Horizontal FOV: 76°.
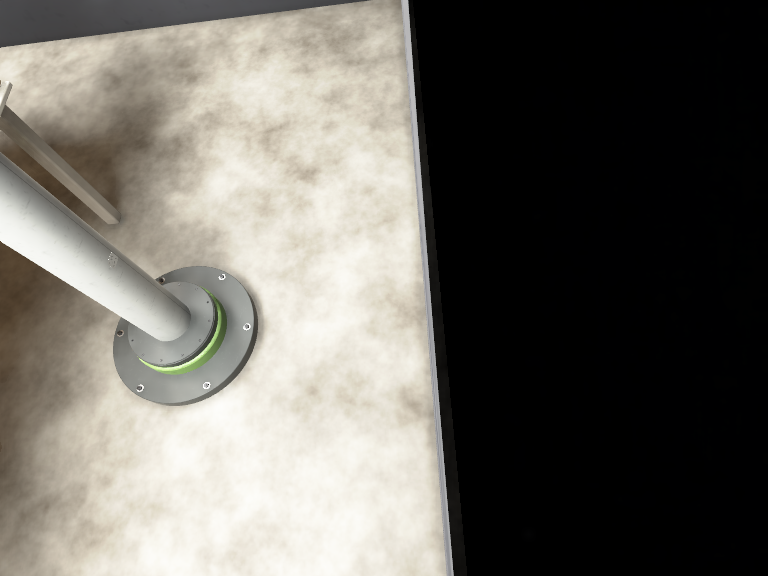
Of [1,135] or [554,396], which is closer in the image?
[554,396]

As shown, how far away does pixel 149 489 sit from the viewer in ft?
5.349

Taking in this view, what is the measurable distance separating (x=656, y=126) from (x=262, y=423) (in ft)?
5.619

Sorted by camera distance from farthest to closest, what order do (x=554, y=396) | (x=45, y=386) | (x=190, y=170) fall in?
(x=190, y=170) → (x=45, y=386) → (x=554, y=396)

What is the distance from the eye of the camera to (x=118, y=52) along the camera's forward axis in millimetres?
2607

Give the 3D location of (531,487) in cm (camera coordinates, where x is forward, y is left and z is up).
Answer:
(32.3, -9.7, -13.2)

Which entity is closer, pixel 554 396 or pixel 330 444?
pixel 554 396

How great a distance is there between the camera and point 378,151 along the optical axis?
2133mm

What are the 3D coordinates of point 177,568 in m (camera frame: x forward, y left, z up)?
(1.520, 0.641, -0.871)

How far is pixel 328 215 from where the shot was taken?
2.019 meters

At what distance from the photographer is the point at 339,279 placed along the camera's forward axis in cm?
188.8

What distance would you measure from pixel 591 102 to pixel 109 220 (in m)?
2.298

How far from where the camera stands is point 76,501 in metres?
1.639

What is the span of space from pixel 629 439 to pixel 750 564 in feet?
0.185

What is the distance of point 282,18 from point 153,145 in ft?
3.194

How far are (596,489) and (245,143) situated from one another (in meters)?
2.290

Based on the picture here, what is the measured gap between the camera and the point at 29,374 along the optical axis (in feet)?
6.095

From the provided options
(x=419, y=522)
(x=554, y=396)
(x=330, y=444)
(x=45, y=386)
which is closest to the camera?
(x=554, y=396)

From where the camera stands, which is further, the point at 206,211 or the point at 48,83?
the point at 48,83

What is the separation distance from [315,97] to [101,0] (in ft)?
4.208

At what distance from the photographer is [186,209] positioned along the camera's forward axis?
2.112 m

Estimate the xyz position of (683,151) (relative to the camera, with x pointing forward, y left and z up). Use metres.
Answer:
(0.110, -0.067, 0.031)

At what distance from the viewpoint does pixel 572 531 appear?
0.229 meters
